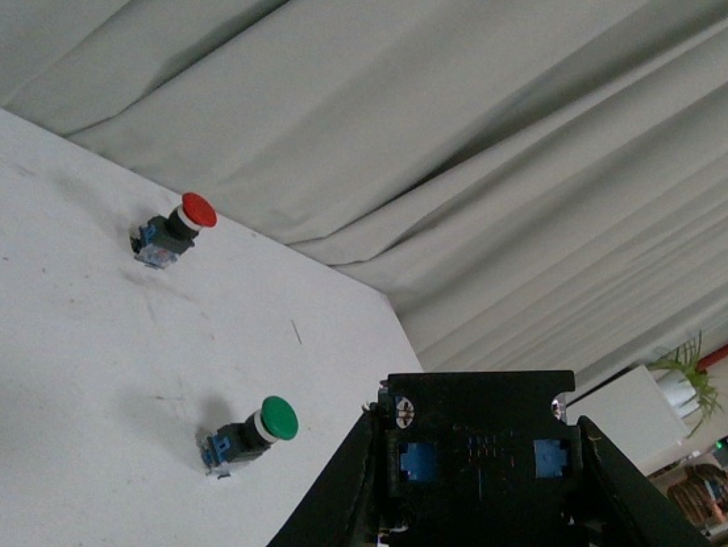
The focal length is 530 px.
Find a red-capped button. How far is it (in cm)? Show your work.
Location: (200, 212)
Opposite edges: (183, 198), (215, 223)
Size in the image = √((215 - 183)² + (223 - 198)²) = 41 px
Real size ≈ 3.5 cm
Depth = focal length · real size / size in the image = 530 · 3.5 / 41 = 45.2 cm
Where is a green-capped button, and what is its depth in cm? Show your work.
Location: (279, 419)
Opposite edges: (263, 402), (295, 434)
Size in the image = √((295 - 263)² + (434 - 402)²) = 45 px
Real size ≈ 3.7 cm
Depth = focal length · real size / size in the image = 530 · 3.7 / 45 = 43.6 cm
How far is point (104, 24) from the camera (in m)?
0.40
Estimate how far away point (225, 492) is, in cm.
42.0
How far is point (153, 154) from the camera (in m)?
0.54
